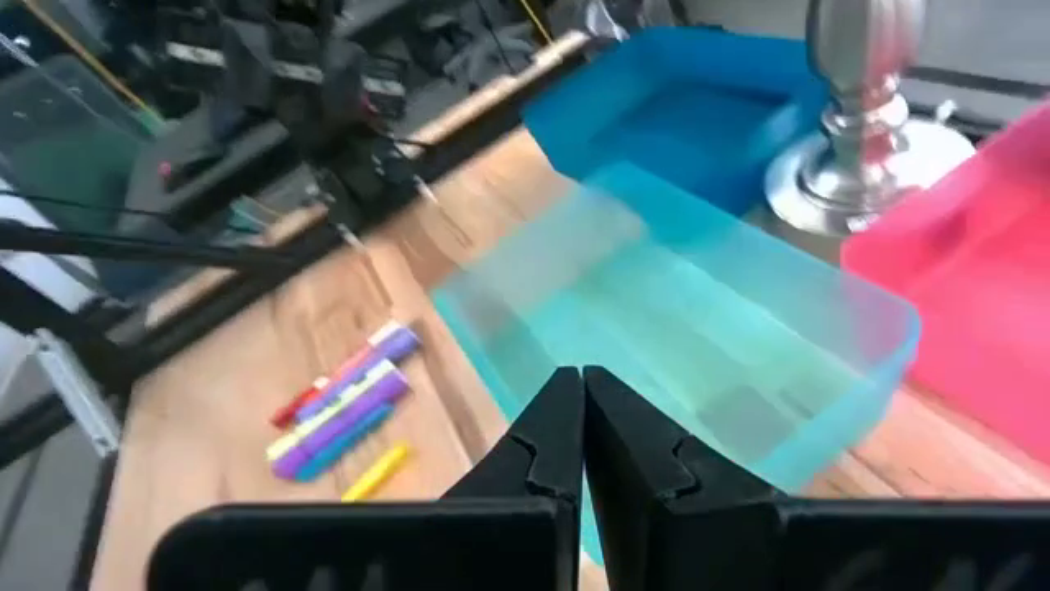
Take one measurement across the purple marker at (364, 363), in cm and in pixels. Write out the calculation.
Physical size ~ 11.7 cm
Opposite edges: (295, 416), (409, 330)
Size in pixels = sqrt((409 - 295)**2 + (416 - 330)**2) = 143 px
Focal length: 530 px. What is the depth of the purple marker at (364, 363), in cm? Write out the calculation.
Distance from the camera = focal length * physical size / size in pixels = 530 * 11.7 / 143 = 43.4 cm
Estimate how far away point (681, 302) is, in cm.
38.4
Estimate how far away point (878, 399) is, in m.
0.254
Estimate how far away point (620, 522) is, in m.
0.076
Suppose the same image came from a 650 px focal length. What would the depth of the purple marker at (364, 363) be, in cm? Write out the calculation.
Distance from the camera = focal length * physical size / size in pixels = 650 * 11.7 / 143 = 53.2 cm
